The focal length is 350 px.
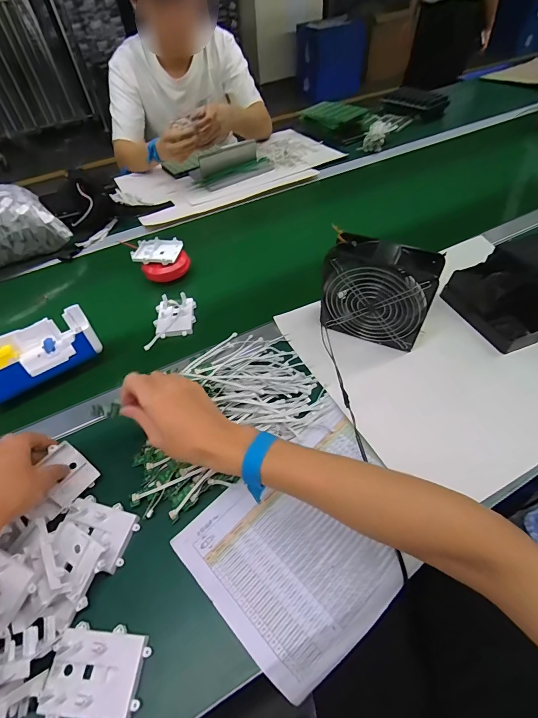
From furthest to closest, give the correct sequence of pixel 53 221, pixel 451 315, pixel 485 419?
pixel 53 221 → pixel 451 315 → pixel 485 419

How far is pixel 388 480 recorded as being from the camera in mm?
307

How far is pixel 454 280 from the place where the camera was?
586mm

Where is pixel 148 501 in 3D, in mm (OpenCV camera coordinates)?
(-141, 166, 414)

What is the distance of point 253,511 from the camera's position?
41.9 centimetres

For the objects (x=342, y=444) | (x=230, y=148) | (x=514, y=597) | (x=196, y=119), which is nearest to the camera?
(x=514, y=597)

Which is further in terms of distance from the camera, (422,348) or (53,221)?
(53,221)

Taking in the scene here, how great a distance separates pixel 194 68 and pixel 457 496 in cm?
128.4

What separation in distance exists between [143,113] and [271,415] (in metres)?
1.057

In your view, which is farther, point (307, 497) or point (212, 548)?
point (212, 548)

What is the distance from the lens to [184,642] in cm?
34.8

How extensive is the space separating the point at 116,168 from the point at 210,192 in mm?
379

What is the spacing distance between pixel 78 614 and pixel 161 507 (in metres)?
0.120

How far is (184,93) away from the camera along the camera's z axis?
107.7 centimetres

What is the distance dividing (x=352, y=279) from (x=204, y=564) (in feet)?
1.299

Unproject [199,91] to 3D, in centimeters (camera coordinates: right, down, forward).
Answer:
(-21.3, -81.7, 108.6)

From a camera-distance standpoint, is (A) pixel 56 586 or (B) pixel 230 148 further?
(B) pixel 230 148

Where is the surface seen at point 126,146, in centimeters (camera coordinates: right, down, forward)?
(-42.3, -62.8, 105.1)

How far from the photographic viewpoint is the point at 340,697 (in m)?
0.465

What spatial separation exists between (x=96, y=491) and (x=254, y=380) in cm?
24.2

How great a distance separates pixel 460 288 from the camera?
57.8cm

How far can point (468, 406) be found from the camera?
546 millimetres

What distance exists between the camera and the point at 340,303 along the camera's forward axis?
53.8 centimetres
